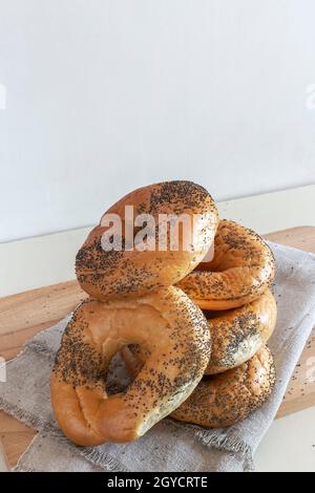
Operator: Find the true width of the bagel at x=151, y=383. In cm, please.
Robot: About 11.6 centimetres.
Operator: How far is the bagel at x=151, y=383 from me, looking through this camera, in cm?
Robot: Close to 67.7 centimetres.
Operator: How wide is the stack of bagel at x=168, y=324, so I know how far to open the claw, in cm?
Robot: Something like 16.8 centimetres.
